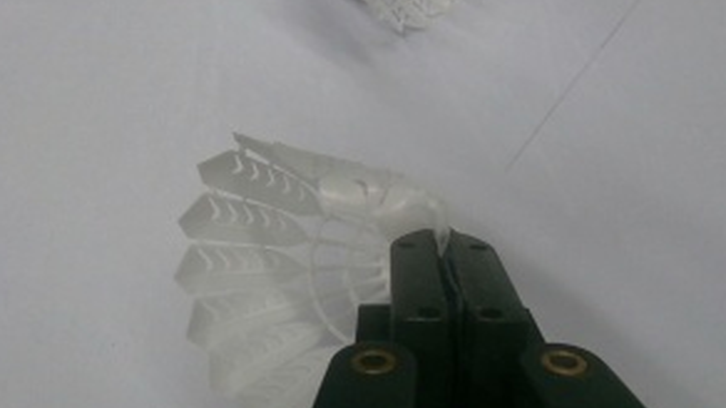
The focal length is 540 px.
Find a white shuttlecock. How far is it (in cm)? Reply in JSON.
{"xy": [297, 217], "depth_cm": 16.0}
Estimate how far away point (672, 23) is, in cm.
19.5
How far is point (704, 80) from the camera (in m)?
0.187
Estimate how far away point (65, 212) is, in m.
0.196
